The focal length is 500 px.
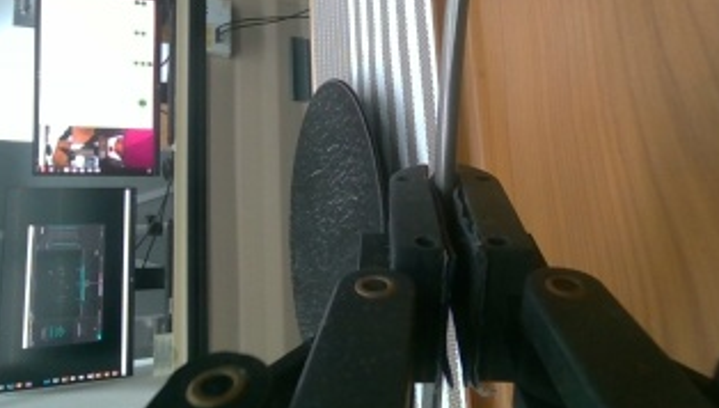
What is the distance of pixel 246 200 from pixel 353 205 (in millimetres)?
1141

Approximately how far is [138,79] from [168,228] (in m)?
0.52

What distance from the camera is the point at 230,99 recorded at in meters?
1.44

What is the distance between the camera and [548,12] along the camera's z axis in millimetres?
155

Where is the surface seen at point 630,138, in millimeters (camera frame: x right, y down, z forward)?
(72, -17, 126)

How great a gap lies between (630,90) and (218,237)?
4.391ft

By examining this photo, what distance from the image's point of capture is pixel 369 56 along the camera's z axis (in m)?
0.32

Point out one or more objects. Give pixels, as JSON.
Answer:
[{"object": "fork", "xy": [454, 72]}]

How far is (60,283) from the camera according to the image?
62.19 inches

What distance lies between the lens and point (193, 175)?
108.6cm

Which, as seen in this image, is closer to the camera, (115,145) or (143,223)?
(115,145)

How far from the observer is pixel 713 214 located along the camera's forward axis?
4.17 inches

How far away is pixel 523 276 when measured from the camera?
75mm

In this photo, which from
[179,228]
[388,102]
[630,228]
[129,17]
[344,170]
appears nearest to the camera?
[630,228]

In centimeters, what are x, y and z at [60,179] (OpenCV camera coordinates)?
(-93.4, -7.8, 159.5)

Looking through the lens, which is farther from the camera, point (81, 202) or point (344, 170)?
point (81, 202)

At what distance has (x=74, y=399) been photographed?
1.38 metres

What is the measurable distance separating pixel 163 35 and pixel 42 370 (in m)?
1.11
